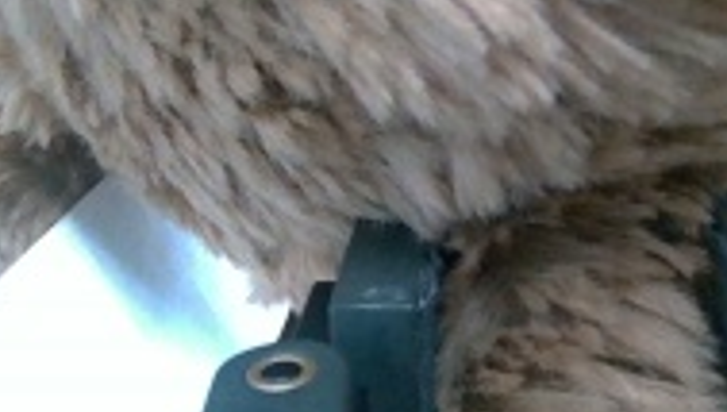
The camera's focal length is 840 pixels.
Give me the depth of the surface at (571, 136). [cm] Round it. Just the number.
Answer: 8
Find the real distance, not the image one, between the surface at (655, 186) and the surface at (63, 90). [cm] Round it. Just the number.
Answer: 6
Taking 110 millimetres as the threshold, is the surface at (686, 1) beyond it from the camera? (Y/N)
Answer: N
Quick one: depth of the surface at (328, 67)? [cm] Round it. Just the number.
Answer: 8
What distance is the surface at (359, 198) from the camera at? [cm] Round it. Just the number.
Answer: 9
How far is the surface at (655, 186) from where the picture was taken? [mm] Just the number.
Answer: 87
